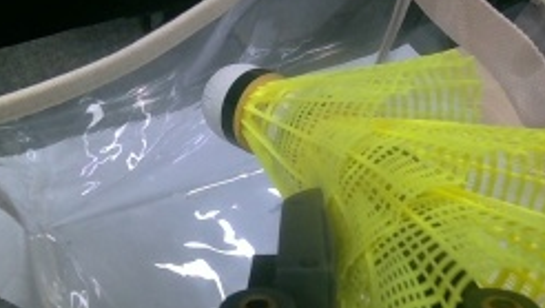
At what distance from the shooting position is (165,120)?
0.397 metres

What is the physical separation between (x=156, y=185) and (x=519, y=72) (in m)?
0.250

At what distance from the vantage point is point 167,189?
0.355 metres

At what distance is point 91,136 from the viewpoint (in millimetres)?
384

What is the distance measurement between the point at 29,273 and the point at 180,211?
0.102 metres

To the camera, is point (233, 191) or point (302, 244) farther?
point (233, 191)

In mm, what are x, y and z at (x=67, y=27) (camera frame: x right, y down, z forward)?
(-509, -312, 1273)

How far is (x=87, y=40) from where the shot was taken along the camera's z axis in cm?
145.0

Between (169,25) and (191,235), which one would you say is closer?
(169,25)

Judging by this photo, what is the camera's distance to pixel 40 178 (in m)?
0.358

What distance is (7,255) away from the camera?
0.316 metres

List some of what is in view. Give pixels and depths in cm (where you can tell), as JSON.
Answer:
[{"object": "woven handle", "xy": [490, 56], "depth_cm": 23.0}, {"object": "shuttlecock", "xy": [437, 187]}, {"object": "bag", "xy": [114, 209], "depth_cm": 34.3}]

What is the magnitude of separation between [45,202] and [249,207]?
0.141m

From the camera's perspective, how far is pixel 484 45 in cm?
23.1

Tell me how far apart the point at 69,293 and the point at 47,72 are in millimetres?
1220

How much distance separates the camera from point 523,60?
213 millimetres

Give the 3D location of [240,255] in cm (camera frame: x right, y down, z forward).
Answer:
(-2.1, 6.9, 32.3)

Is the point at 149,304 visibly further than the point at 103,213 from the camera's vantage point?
No
